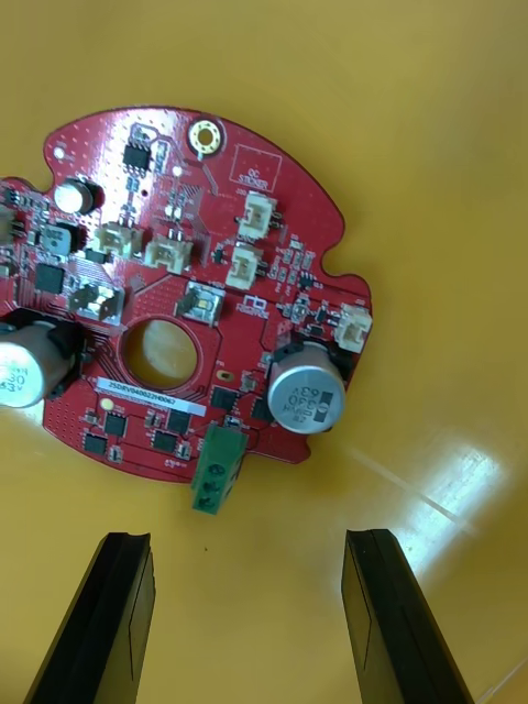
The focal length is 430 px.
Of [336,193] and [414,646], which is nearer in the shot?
[414,646]

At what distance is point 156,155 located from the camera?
0.09 m

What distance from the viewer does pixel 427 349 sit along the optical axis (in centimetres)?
11.0

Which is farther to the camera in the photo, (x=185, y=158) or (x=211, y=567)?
(x=211, y=567)

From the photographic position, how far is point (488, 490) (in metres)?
0.12

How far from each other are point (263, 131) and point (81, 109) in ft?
0.14

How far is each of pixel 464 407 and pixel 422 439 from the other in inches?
0.54

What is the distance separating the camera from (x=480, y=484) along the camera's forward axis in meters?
0.12

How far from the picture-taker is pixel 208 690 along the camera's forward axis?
0.14m

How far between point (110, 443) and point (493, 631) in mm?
126

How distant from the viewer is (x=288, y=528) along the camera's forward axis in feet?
0.40

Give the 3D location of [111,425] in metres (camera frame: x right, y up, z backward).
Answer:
(-0.037, -0.022, -0.113)

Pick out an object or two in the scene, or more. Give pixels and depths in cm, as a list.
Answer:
- round red circuit board (182, 298): 9.8 cm

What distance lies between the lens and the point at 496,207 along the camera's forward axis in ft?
0.34

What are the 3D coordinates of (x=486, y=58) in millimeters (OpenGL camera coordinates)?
(52, 63, -96)

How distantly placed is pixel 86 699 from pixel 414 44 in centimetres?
13.9

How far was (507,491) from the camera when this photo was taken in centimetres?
11.8

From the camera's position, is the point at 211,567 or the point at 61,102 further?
the point at 211,567
